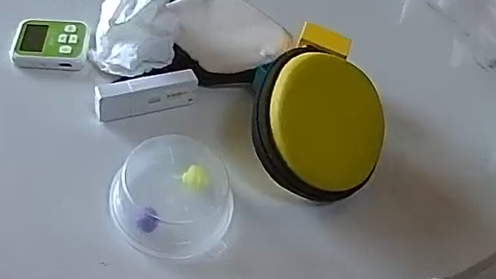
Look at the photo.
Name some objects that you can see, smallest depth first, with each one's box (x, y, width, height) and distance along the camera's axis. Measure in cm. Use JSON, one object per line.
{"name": "yellow round case", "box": [253, 47, 131, 155], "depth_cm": 25.0}
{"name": "clear plastic container", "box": [109, 135, 124, 124], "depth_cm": 25.5}
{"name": "white rectangular box", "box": [95, 69, 102, 53], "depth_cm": 26.9}
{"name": "green digital device", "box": [10, 19, 79, 51], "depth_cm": 29.6}

